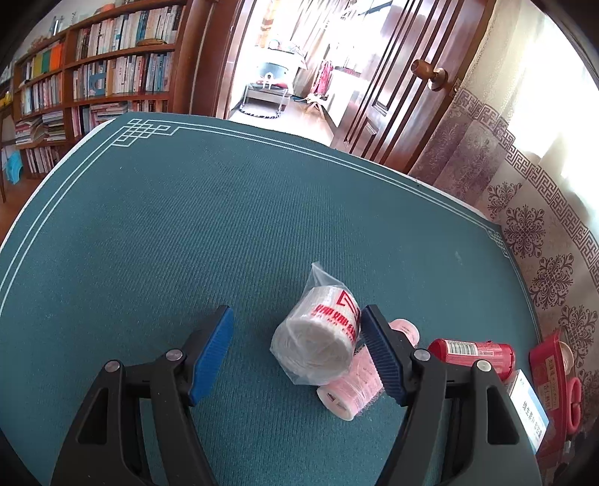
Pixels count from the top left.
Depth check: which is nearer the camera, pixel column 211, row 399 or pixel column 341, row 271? pixel column 211, row 399
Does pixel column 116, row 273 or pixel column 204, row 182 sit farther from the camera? pixel column 204, row 182
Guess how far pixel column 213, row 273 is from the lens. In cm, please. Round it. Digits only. 14
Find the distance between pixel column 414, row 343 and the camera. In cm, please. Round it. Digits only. 12
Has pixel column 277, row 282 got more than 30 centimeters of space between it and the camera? Nope
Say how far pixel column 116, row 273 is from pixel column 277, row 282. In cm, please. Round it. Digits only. 11
